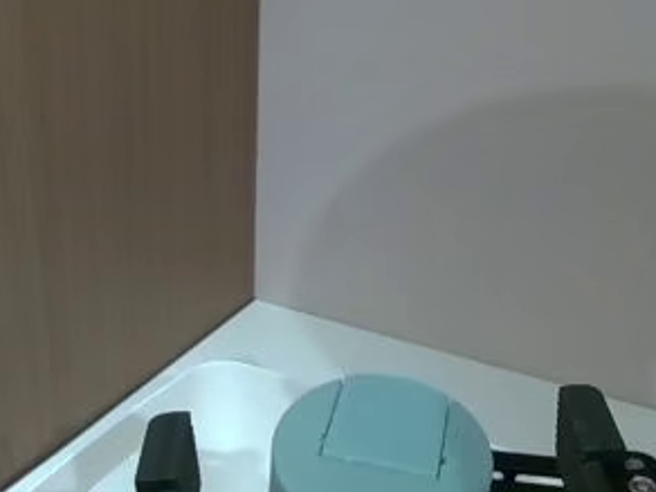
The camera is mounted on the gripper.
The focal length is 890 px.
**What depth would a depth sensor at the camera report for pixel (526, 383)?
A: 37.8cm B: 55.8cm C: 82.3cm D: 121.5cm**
C

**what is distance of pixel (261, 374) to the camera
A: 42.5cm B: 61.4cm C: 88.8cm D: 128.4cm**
B

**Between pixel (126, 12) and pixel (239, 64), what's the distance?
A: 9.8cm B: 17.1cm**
B

